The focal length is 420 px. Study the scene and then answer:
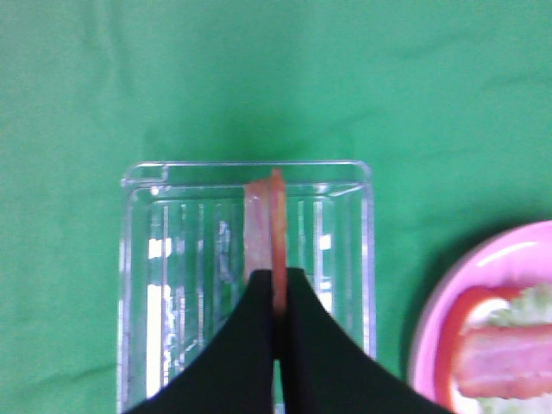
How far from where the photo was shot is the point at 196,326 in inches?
10.42

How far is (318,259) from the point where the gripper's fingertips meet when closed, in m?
0.163

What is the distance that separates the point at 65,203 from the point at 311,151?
0.156 meters

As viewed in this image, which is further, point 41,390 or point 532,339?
point 532,339

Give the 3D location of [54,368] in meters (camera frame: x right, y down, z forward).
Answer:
(-0.127, 0.105, 0.249)

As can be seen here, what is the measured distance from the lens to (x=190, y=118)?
270mm

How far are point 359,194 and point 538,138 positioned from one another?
6.28 inches

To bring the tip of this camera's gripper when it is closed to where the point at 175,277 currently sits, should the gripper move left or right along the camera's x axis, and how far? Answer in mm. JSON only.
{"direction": "left", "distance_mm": 61}

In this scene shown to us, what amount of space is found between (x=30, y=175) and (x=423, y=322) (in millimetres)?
254

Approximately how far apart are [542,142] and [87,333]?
33.7 cm

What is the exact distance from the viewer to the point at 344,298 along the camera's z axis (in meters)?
0.267

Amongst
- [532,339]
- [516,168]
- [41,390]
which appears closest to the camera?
[41,390]

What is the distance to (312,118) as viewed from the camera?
11.23 inches

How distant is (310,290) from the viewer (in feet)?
0.339

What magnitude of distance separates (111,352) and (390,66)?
25.8cm

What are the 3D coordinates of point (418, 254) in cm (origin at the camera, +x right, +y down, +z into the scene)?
(10.0, 4.6, 29.5)

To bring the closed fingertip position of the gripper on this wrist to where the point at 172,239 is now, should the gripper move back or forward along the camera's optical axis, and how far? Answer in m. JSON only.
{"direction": "forward", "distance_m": 0.143}

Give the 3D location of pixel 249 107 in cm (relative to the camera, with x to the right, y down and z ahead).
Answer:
(-1.6, -5.3, 27.7)

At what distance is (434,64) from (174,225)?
0.692 feet

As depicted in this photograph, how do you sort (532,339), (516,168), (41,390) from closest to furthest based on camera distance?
(41,390), (532,339), (516,168)

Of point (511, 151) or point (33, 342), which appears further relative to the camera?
point (511, 151)

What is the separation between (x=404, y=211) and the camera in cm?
29.5

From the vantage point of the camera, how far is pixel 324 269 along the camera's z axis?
0.918ft

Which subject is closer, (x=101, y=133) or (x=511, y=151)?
(x=101, y=133)

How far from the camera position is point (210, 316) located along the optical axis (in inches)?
10.49

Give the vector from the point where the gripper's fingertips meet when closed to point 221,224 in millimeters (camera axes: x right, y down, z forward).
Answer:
(-34, -9, 149)

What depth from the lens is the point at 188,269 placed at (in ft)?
0.870
